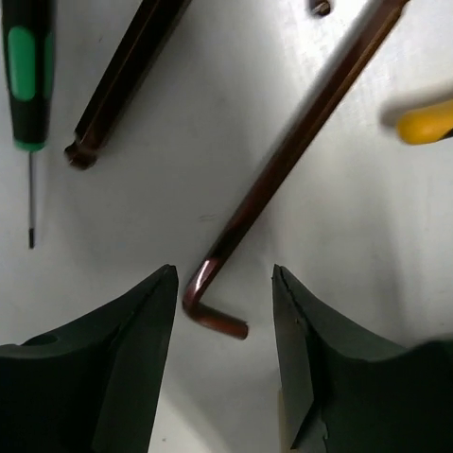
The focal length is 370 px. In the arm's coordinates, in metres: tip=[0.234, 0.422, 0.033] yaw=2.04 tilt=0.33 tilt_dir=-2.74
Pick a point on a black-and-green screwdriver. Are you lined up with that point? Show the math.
Black-and-green screwdriver: pixel (27, 19)
Going straight down, the gripper lands at: (224, 252)
Gap right in the image ≈ -0.055 m
Gap up in the image ≈ 0.089 m
Image right, in the arm's axes = (cos(yaw), sin(yaw)) = (cos(2.04), sin(2.04)) = (-0.452, 0.892)
Image up, in the arm's axes = (-sin(yaw), cos(yaw)) = (-0.892, -0.452)
Move = gap right · image right + gap up · image up = -0.055 · (-0.452, 0.892) + 0.089 · (-0.892, -0.452) = (-0.055, -0.089) m
Target = tip + move = (0.234, 0.422) + (-0.055, -0.089) = (0.179, 0.333) m
Length of the move = √((-0.055)² + (-0.089)²) = 0.105 m
Lined up (within 0.02 m)? 0.105 ≥ 0.02, so no
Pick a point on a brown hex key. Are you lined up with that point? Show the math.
Brown hex key: pixel (378, 23)
Going straight down, the gripper lands at: (224, 252)
Gap right in the image ≈ 0.047 m
Gap up in the image ≈ 0.088 m
Image right, in the arm's axes = (cos(yaw), sin(yaw)) = (cos(2.04), sin(2.04)) = (-0.452, 0.892)
Image up, in the arm's axes = (-sin(yaw), cos(yaw)) = (-0.892, -0.452)
Move = gap right · image right + gap up · image up = 0.047 · (-0.452, 0.892) + 0.088 · (-0.892, -0.452) = (-0.100, 0.002) m
Target = tip + move = (0.234, 0.422) + (-0.100, 0.002) = (0.134, 0.424) m
Length of the move = √((-0.100)² + 0.002²) = 0.100 m
Lined up (within 0.02 m)? 0.100 ≥ 0.02, so no
